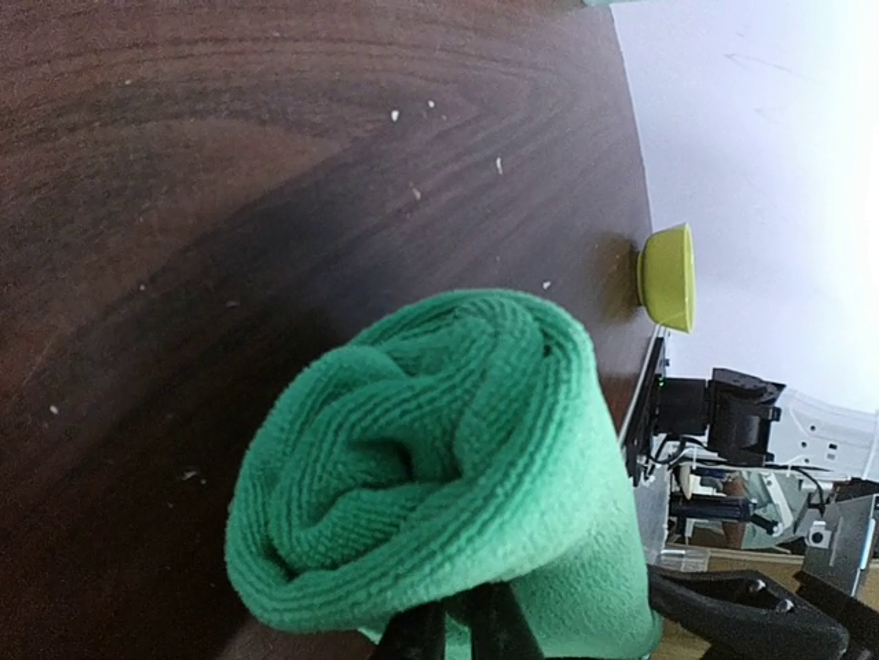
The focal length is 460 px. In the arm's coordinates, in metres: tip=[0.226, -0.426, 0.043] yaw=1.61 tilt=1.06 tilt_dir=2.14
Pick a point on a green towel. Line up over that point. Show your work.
Green towel: pixel (437, 459)
Where the gripper would land: (456, 583)
Error right in the picture ≈ -0.019 m
Error up in the picture ≈ 0.034 m
Picture right, in the arm's axes = (cos(yaw), sin(yaw)) = (cos(1.61), sin(1.61)) = (-0.039, 0.999)
Picture up, in the arm's axes = (-sin(yaw), cos(yaw)) = (-0.999, -0.039)
Move = error right · picture right + error up · picture up = -0.019 · (-0.039, 0.999) + 0.034 · (-0.999, -0.039) = (-0.033, -0.020) m
Target = tip + move = (0.226, -0.426) + (-0.033, -0.020) = (0.193, -0.446) m
Length of the move = √((-0.033)² + (-0.020)²) = 0.039 m
Lined up to begin with (within 0.02 m)? 0.039 ≥ 0.02, so no
